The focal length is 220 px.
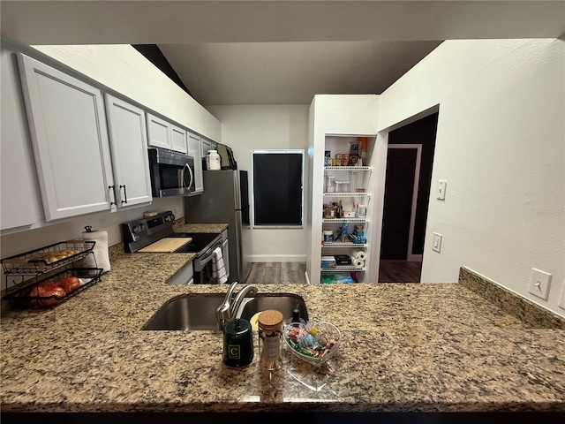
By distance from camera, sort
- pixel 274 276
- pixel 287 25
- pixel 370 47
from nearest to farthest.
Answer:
pixel 287 25 < pixel 370 47 < pixel 274 276

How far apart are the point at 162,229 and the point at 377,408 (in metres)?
2.45

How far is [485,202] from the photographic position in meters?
1.17

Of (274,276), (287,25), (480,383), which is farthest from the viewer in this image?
(274,276)

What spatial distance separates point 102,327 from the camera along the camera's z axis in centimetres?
95

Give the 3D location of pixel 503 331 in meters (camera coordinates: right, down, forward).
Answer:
(0.85, 0.46, 0.85)

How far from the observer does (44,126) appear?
39.0 inches

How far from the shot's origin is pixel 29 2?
0.73 m

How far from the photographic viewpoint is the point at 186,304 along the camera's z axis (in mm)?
1262

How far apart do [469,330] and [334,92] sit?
3.35m

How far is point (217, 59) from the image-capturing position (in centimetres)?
262

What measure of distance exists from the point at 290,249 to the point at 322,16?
12.1 feet

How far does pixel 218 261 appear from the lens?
239 centimetres

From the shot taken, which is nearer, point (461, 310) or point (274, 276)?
point (461, 310)

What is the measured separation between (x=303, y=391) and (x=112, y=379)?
1.80 ft

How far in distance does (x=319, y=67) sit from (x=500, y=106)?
86.5 inches

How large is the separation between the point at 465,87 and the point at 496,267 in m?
1.02

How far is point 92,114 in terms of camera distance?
49.1 inches

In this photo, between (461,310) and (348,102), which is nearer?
(461,310)

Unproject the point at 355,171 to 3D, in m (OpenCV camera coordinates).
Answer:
(0.95, -0.53, 2.88)

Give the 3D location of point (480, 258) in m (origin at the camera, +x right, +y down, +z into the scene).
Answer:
(1.09, 0.25, 1.21)

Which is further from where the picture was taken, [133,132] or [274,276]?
[274,276]

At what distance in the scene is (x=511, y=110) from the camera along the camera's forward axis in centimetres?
103
